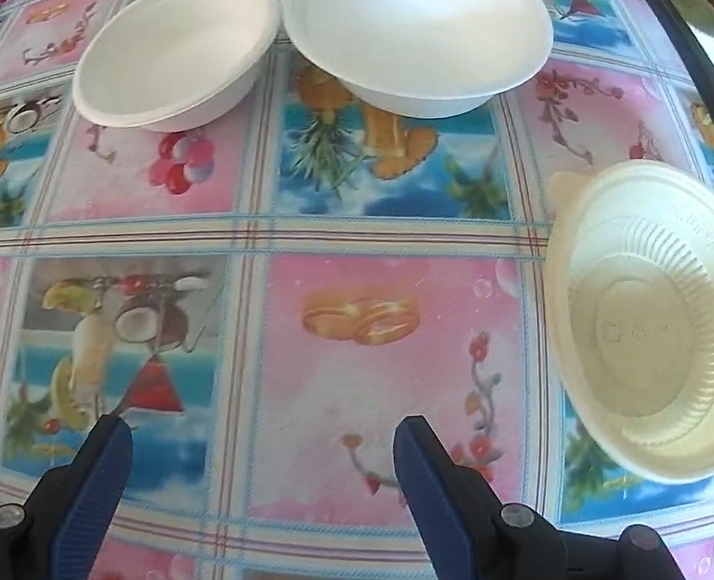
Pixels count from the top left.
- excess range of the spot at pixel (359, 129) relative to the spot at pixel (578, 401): 3.6 in.
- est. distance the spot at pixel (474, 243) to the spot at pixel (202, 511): 7.1 in.
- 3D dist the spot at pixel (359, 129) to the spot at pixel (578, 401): 7.0 in.
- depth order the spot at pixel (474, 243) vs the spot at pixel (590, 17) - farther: The spot at pixel (590, 17).
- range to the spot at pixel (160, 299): 8.6 in.
